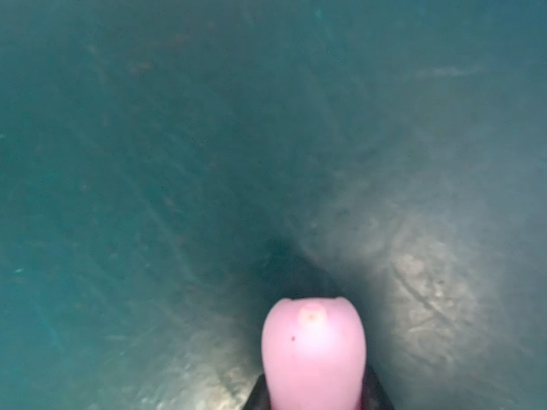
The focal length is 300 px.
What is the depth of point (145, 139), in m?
0.09
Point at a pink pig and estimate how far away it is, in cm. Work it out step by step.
Location: (314, 348)
Endpoints: (269, 393), (360, 391)
Apparent size = sqrt((360 - 269)^2 + (393 - 391)^2) = 91 px
True size: about 2.4 cm
Distance = focal length * true size / apparent size = 300 * 2.4 / 91 = 7.9 cm
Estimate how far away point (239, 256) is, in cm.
9.4
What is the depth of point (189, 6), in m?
0.09
